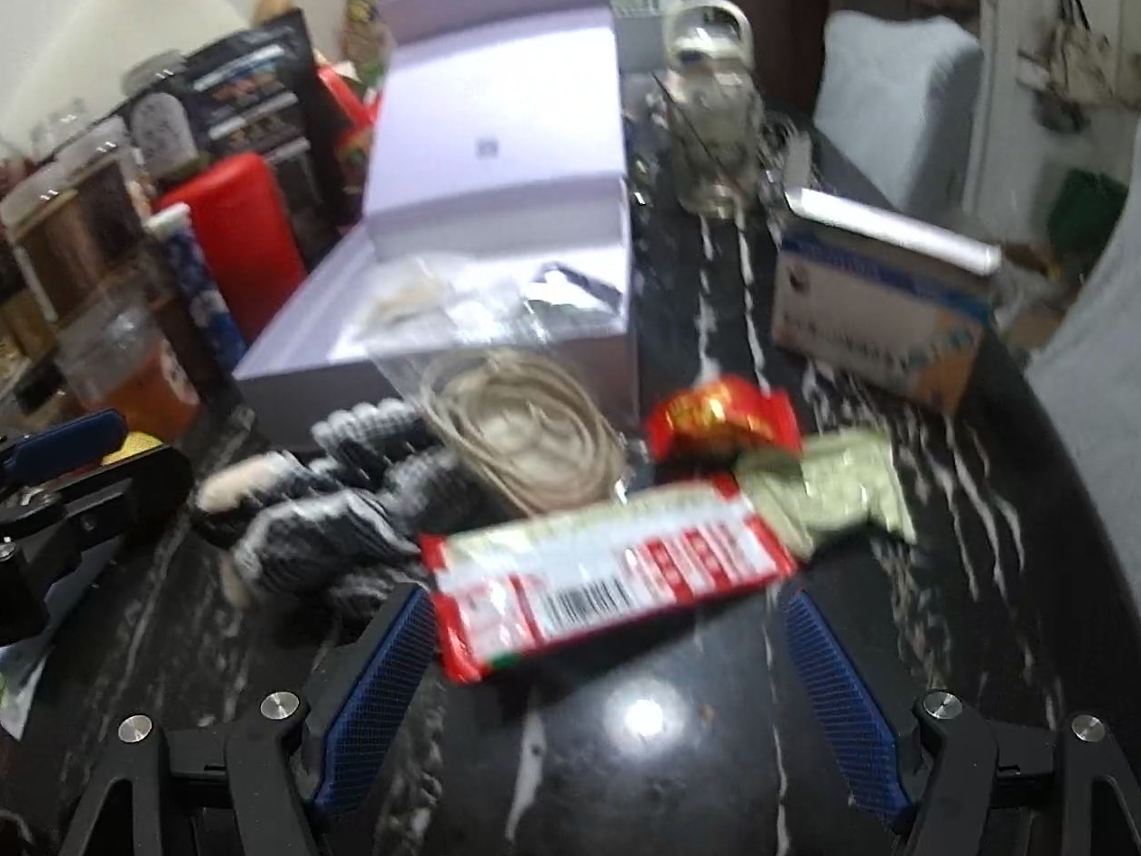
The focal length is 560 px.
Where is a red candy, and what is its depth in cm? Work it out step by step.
Position in the image: (718, 414)
Edges: (647, 422), (793, 412)
Size in pixels = sqrt((793 - 647)^2 + (422 - 412)^2) = 146 px
True size: about 6.7 cm
Depth = focal length * true size / size in pixels = 560 * 6.7 / 146 = 25.7 cm
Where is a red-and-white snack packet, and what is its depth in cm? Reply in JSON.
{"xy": [606, 581], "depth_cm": 19.2}
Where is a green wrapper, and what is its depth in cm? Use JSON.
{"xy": [840, 495], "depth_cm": 21.6}
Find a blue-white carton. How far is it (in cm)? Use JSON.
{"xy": [881, 310], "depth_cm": 25.4}
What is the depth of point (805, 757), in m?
0.155
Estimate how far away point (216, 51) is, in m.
0.311
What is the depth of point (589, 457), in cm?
23.6
